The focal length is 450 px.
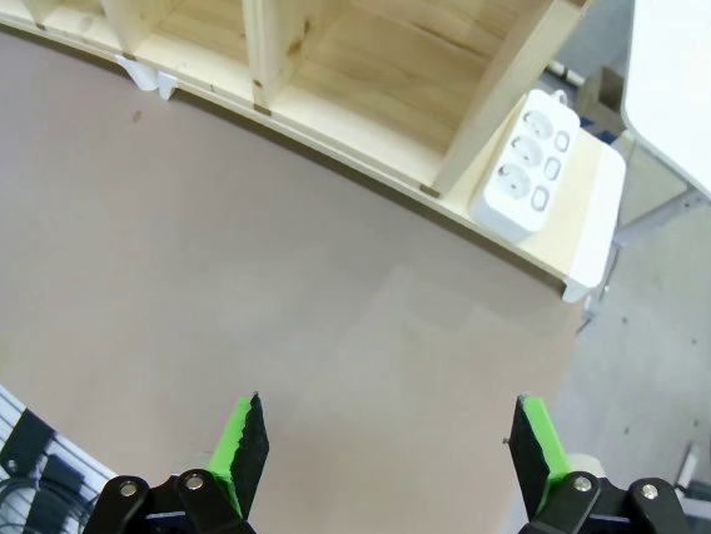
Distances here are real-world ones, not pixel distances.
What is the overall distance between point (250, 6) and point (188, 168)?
0.752ft

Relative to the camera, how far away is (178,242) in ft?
1.514

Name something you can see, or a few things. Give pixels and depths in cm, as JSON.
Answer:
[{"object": "white power strip", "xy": [528, 169], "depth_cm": 43.1}]

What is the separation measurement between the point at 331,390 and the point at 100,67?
514 millimetres

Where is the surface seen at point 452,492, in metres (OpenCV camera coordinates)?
(0.101, 0.237, 0.430)

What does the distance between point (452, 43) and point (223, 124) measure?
11.21 inches

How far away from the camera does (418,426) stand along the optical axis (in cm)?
44.4

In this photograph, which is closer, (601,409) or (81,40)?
(81,40)

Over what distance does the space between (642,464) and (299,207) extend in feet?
5.374

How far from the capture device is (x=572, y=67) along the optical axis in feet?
5.747

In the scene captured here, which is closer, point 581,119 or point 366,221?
point 366,221

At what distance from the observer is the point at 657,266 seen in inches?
61.49

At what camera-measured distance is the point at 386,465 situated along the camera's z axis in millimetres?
430

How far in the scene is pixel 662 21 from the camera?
715 mm

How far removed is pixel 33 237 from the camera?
44.0 centimetres

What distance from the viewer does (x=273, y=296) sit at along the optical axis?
0.460 meters

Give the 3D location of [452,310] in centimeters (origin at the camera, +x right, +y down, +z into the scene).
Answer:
(10.5, 4.6, 48.0)

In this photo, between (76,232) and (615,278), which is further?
(615,278)
